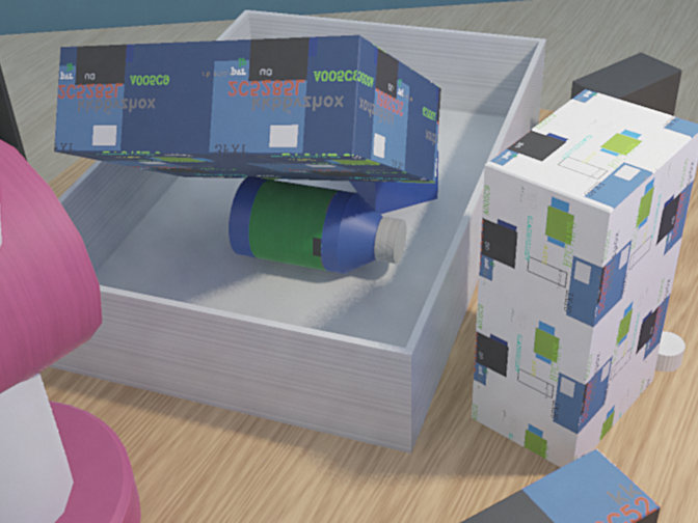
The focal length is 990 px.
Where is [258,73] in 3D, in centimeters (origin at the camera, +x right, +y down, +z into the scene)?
(-5.0, -10.4, 54.5)

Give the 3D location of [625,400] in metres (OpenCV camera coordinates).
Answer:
(0.155, 0.078, 0.565)

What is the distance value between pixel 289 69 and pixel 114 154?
125mm

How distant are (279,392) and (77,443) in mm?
115

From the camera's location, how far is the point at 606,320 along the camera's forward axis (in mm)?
486

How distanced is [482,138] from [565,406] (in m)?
0.346

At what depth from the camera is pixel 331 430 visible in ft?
1.859

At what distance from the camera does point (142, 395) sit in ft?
1.965

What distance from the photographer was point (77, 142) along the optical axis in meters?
0.589

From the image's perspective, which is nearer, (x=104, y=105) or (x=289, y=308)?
(x=104, y=105)

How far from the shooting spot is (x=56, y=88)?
280.0cm

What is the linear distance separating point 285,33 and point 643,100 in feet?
1.023

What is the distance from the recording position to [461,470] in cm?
54.5

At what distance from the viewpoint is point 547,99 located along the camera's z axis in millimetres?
2625

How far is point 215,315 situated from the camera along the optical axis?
1.777 ft

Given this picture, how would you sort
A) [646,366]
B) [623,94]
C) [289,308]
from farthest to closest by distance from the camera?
[623,94]
[289,308]
[646,366]

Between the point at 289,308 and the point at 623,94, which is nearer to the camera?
the point at 289,308
